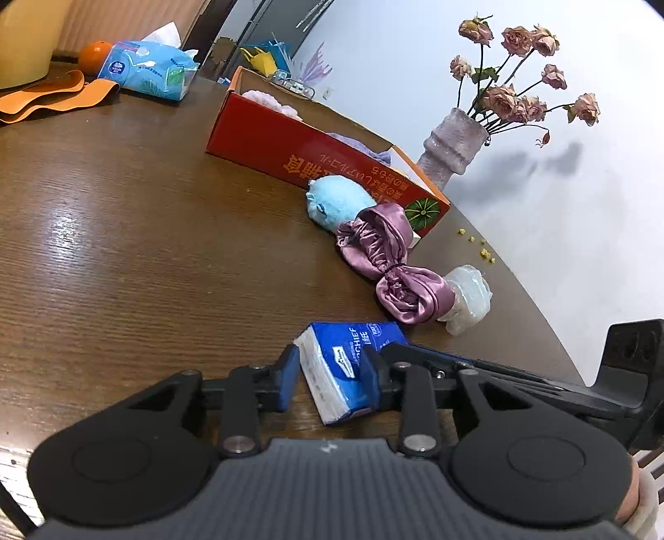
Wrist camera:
Query: Depth reading at the red cardboard box at <299, 148>? Report lengths in m. Answer in a sentence.
Result: It's roughly 0.304 m from the lens.
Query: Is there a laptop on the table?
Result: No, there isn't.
Query: Which is farther away in this picture, the spot at <443, 481> or the pink satin cloth at <390, 266>? Answer in a sentence.
Result: The pink satin cloth at <390, 266> is the farther one.
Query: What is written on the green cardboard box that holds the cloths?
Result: The box is red, not green; it has gold-coloured Chinese characters on it.
Query: what is distance of the spot at <430, 251> to the camera
Report lengths in m. Tell me briefly.
Result: Roughly 0.443 m from the viewpoint.
Query: Along the optical axis, what's the offset from the blue tissue pack at <345, 368> to the blue plush toy at <336, 202>? Report lengths in m. Tell me briefly.
Result: Around 0.137 m deeper.
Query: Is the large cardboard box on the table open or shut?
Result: It's open at the top.
